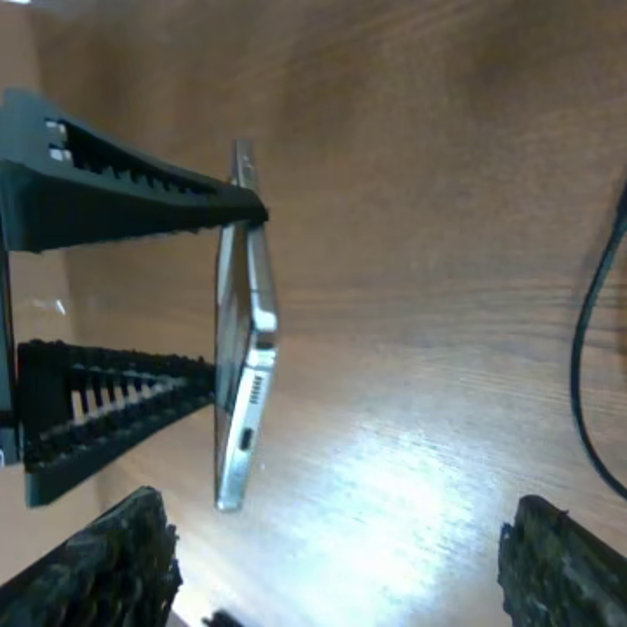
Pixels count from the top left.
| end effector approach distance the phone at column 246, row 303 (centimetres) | 6.7 |
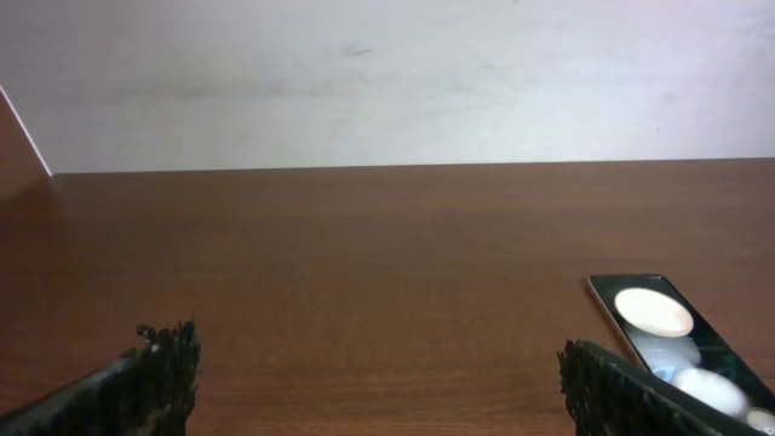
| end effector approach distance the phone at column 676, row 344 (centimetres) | 15.4 |
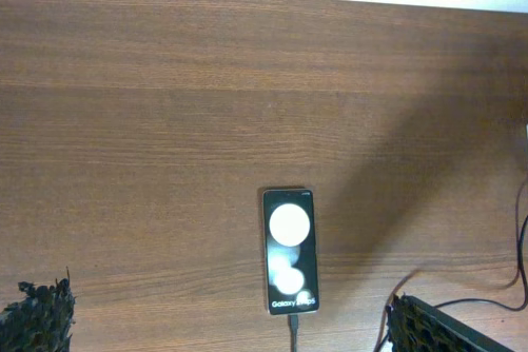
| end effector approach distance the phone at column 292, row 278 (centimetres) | 28.7 |
